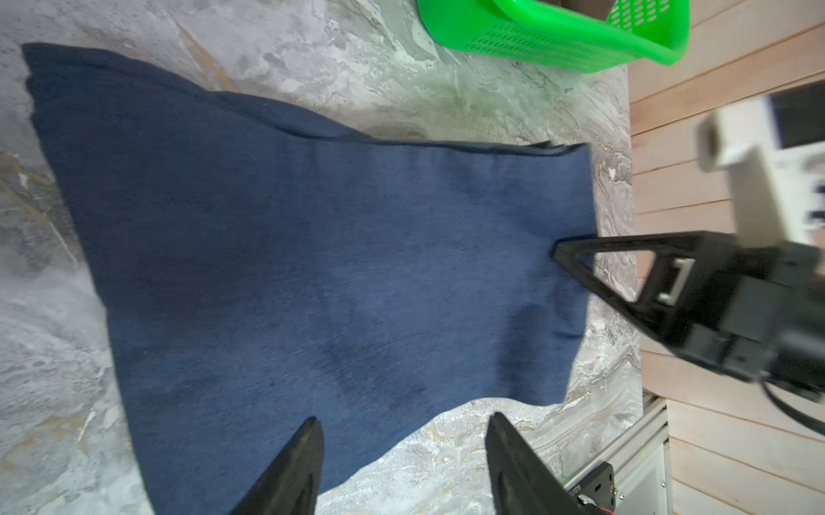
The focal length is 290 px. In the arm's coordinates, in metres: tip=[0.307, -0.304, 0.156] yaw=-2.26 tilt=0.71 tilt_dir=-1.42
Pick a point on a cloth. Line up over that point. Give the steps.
Cloth: at (325, 272)
Where the gripper would land: (305, 347)
Gap right in the image ≈ 0.004 m
Gap up in the image ≈ 0.051 m
Image right, in the arm's axes = (cos(yaw), sin(yaw)) = (cos(-2.26), sin(-2.26)) = (-0.636, -0.772)
Image up, in the arm's axes = (-sin(yaw), cos(yaw)) = (0.772, -0.636)
Move = gap right × image right + gap up × image up = 0.004 × (-0.636, -0.772) + 0.051 × (0.772, -0.636) = (0.037, -0.036) m
New position = tip + move = (0.307, -0.304) + (0.037, -0.036) = (0.344, -0.340) m
Distance to move = √(0.037² + (-0.036)²) = 0.052 m
Lined up already (within 0.02 m)? 0.052 ≥ 0.02, so no
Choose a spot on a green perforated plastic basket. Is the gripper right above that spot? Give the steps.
Green perforated plastic basket: at (514, 34)
Where the gripper would land: (305, 347)
Gap right in the image ≈ 0.165 m
Gap up in the image ≈ 0.250 m
Image right, in the arm's axes = (cos(yaw), sin(yaw)) = (cos(-2.26), sin(-2.26)) = (-0.636, -0.772)
Image up, in the arm's axes = (-sin(yaw), cos(yaw)) = (0.772, -0.636)
Move = gap right × image right + gap up × image up = 0.165 × (-0.636, -0.772) + 0.250 × (0.772, -0.636) = (0.088, -0.286) m
New position = tip + move = (0.307, -0.304) + (0.088, -0.286) = (0.395, -0.590) m
Distance to move = √(0.088² + (-0.286)²) = 0.299 m
Lined up (within 0.02 m)? 0.299 ≥ 0.02, so no
